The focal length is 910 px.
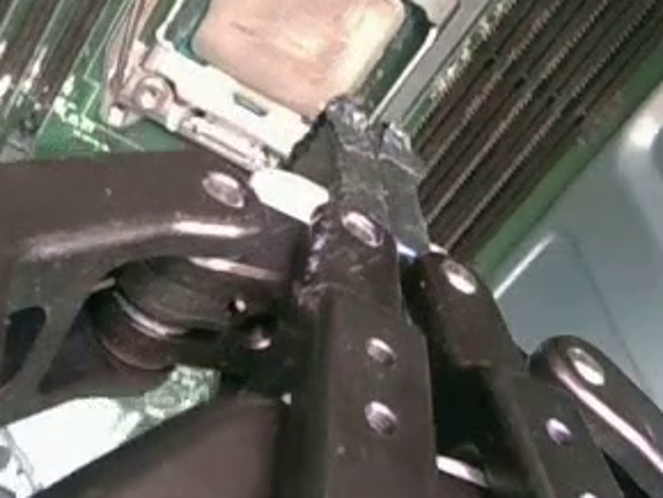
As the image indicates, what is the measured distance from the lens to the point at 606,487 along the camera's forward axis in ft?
0.299

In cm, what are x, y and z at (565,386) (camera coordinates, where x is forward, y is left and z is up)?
(11.3, -2.8, -1.7)

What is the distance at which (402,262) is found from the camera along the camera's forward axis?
13.0 centimetres

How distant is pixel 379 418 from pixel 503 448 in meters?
0.016

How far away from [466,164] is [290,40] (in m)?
0.062

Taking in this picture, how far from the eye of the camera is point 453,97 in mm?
242

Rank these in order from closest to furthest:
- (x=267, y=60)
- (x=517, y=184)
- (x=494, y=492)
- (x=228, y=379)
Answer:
(x=494, y=492), (x=228, y=379), (x=267, y=60), (x=517, y=184)

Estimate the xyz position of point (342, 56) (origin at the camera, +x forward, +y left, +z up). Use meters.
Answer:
(0.229, -0.003, 0.049)

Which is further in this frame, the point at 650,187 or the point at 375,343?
the point at 650,187

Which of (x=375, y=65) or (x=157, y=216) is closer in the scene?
(x=157, y=216)

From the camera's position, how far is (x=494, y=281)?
0.897 feet

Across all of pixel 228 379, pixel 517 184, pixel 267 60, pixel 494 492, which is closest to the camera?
pixel 494 492

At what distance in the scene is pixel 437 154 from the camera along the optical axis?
254 mm

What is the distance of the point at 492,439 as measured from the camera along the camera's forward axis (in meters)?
0.095

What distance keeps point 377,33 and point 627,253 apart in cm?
8.2

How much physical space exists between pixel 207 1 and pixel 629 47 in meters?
0.109

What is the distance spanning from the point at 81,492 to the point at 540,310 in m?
0.198

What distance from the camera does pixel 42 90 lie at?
0.770 ft

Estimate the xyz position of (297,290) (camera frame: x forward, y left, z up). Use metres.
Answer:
(0.107, 0.004, -0.005)

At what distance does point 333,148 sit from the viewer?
0.489ft

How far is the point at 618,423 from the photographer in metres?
0.110

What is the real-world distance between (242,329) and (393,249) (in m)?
0.025

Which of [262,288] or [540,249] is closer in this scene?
[262,288]
